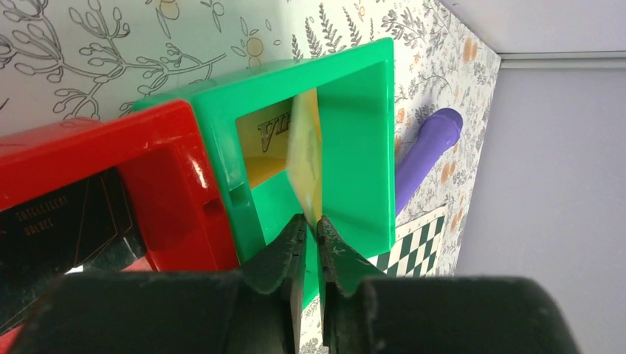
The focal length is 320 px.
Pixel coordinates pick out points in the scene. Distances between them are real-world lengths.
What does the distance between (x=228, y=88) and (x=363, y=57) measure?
0.077 metres

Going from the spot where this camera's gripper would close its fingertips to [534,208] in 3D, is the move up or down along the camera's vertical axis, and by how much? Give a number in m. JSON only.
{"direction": "down", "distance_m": 0.044}

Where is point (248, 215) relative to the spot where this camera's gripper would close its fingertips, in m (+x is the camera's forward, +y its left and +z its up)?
(-0.038, 0.021, 0.006)

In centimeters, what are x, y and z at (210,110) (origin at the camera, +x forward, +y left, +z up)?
(9.2, 3.0, 2.0)

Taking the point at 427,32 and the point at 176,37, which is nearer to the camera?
the point at 176,37

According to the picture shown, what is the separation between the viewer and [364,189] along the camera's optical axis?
21.2 centimetres

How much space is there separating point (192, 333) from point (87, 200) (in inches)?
4.53

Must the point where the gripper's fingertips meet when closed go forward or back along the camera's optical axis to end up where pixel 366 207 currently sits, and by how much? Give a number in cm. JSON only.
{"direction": "forward", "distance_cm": 6.9}

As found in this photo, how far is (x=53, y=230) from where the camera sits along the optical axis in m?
0.114

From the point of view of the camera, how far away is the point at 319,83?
0.414 ft

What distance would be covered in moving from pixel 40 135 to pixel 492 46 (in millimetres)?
717

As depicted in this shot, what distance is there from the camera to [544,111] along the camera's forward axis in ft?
2.208

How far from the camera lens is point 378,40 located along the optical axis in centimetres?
15.6

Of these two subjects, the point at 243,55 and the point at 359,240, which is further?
the point at 359,240

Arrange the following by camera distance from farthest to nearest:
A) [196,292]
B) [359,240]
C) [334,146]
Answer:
[359,240] > [334,146] > [196,292]

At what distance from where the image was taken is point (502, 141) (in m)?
0.729

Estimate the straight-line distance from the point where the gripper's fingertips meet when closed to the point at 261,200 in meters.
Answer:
0.079

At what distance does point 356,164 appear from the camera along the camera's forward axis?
0.678 feet

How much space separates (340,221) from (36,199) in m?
0.178

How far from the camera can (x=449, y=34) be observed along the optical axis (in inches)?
16.86

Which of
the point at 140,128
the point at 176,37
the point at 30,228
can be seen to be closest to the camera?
the point at 140,128

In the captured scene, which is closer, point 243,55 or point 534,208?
point 243,55

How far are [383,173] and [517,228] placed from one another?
0.694 metres

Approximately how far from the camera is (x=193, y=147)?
9.0cm

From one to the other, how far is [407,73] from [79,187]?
13.15 inches

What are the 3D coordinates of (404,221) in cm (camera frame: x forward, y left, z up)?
(45.4, -12.9, -5.9)

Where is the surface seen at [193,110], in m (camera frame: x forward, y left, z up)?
(0.091, 0.035, 0.020)
